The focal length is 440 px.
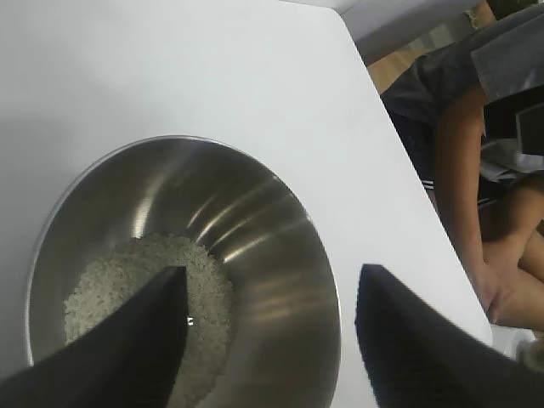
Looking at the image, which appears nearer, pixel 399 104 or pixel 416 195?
pixel 416 195

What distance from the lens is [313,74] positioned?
0.628 m

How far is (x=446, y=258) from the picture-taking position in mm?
701

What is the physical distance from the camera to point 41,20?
0.373m

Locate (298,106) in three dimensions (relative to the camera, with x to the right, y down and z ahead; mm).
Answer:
(27, -109, 572)

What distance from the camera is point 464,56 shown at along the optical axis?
1.039 meters

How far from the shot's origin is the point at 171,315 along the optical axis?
10.3cm

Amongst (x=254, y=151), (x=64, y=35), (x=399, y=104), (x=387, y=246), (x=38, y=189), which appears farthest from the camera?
(x=399, y=104)

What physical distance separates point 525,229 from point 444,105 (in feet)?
1.114

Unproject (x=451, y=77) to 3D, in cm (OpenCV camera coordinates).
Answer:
(42.0, -27.1, 105.9)

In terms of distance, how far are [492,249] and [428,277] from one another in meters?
0.349

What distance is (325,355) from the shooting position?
12.96 inches

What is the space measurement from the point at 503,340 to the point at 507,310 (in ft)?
1.383

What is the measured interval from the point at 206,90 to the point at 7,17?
0.609 feet

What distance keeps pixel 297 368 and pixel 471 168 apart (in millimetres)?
711

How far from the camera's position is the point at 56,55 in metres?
0.371

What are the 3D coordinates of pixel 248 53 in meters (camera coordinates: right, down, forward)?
(-0.037, -0.170, 0.543)

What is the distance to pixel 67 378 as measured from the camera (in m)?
0.066

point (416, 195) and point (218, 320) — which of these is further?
point (416, 195)

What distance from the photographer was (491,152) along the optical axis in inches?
38.45

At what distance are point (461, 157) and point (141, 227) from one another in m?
0.764

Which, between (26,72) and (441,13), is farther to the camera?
(441,13)

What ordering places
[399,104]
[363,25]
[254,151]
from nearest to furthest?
[254,151]
[363,25]
[399,104]
